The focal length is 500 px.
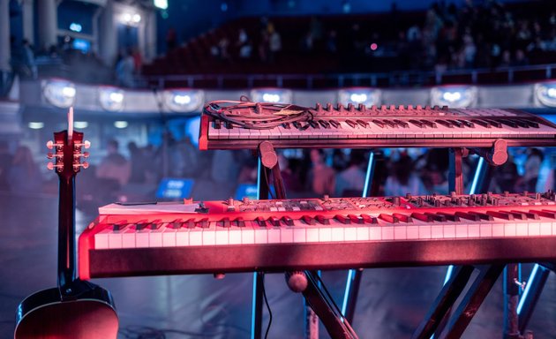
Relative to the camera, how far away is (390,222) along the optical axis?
5.54ft

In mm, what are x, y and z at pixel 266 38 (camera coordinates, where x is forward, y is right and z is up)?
(15586, -345, 4104)

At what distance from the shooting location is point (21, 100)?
11117 millimetres

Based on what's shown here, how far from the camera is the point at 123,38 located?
1734cm

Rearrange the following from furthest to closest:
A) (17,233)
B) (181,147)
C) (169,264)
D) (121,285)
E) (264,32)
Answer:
1. (264,32)
2. (181,147)
3. (17,233)
4. (121,285)
5. (169,264)

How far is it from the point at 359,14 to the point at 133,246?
19.2 m

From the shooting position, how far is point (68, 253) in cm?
200

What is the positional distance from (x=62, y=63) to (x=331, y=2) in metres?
12.7

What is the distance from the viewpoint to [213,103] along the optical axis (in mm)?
2186

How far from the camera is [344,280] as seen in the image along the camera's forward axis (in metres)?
4.22

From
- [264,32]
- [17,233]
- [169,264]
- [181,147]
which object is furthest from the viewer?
[264,32]

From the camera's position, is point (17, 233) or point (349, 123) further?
point (17, 233)

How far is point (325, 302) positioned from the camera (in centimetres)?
183

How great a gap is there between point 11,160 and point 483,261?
382 inches

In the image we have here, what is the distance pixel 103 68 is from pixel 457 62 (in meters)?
9.21

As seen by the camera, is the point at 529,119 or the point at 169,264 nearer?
the point at 169,264

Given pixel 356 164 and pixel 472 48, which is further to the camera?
pixel 472 48

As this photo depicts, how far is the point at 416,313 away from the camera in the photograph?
3.41 m

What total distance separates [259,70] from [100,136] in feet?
19.2

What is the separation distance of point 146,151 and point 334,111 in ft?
23.7

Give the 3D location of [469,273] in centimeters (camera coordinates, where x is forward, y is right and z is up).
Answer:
(192, 74, -40)

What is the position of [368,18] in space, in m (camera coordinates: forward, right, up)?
(18.73, 3.40, 5.66)

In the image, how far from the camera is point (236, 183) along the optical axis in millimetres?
7434
